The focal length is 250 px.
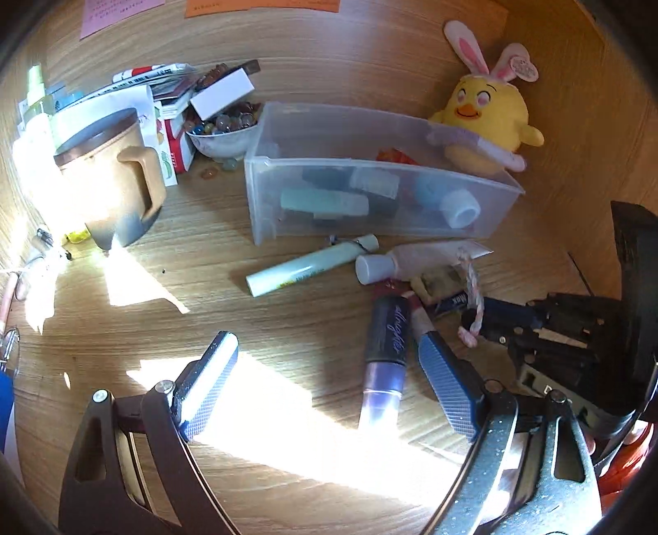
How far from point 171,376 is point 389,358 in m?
0.135

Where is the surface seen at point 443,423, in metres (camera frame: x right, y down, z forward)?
(0.073, 0.099, 0.125)

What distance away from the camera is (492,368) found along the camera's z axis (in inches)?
5.91

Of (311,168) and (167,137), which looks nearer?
(311,168)

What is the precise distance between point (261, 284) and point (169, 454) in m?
0.133

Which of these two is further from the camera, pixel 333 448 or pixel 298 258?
pixel 298 258

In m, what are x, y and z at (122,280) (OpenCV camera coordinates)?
(-0.179, 0.012, 0.165)

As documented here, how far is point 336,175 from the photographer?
16.7 centimetres

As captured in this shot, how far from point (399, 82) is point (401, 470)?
1.566ft

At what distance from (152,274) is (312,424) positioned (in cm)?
16.8

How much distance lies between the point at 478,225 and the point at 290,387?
0.233 meters

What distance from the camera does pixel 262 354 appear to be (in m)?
0.148

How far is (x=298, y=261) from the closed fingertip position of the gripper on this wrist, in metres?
0.068

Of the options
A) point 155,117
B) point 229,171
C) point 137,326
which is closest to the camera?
point 137,326

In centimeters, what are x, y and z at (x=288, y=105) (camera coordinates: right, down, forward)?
(-4.8, -18.8, 25.1)

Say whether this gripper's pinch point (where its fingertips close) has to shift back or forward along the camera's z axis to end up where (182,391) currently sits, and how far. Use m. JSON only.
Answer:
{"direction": "back", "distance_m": 0.065}

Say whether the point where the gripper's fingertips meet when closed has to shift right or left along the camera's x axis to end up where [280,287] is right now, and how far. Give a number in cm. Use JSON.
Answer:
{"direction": "left", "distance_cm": 3.4}

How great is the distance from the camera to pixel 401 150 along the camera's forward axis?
1.041 feet

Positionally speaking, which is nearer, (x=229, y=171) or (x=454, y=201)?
(x=454, y=201)

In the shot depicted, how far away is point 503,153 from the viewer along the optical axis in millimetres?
259

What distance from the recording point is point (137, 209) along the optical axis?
0.174 m

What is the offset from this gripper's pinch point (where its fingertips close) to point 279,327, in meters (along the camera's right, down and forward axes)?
(-0.032, 0.006, 0.030)

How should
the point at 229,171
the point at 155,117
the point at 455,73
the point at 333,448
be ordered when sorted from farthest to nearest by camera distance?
the point at 455,73 → the point at 229,171 → the point at 155,117 → the point at 333,448

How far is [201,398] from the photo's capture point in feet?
0.222

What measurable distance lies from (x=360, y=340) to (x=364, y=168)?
117 millimetres

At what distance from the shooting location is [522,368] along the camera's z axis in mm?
110

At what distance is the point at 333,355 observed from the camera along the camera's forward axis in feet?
0.501
